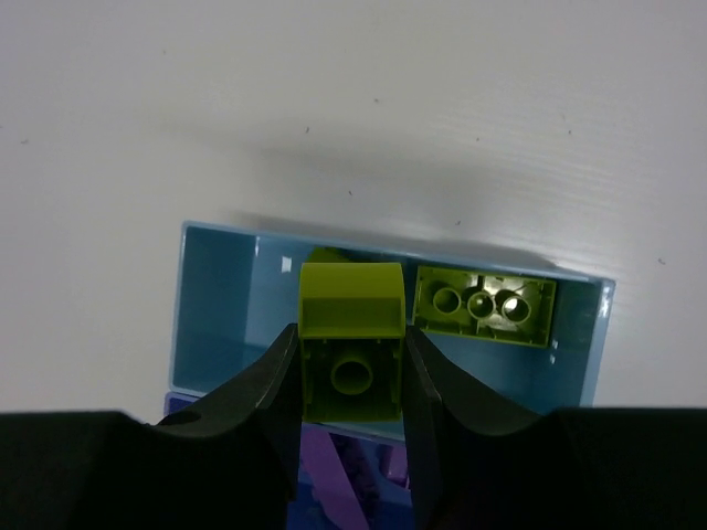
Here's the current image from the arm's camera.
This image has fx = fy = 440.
What's the camera's distance to pixel (x=280, y=189)?
24.6 cm
What's the camera's distance to pixel (x=562, y=107)?
21.6 cm
What's the camera's distance to pixel (x=245, y=32)?
24.4 cm
